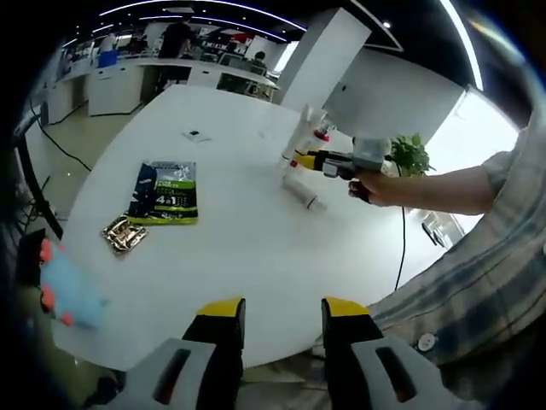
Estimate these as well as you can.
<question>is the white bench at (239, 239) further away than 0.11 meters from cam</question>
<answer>yes</answer>
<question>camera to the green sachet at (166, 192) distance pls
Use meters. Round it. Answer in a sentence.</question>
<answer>The distance between the lens and the green sachet at (166, 192) is 0.26 meters.</answer>
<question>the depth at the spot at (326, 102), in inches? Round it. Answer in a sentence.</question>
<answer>Along the camera's viewing axis, the spot at (326, 102) is 122 inches out.</answer>
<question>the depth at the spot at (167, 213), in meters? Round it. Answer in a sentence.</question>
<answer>The spot at (167, 213) lies at roughly 0.24 meters from the camera.</answer>
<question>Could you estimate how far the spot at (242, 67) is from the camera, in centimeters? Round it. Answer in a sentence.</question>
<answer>The depth of the spot at (242, 67) is 234 centimeters.</answer>
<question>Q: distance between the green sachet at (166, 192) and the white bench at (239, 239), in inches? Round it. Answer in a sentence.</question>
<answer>The estimated distance from the white bench at (239, 239) to the green sachet at (166, 192) is 6 inches.</answer>
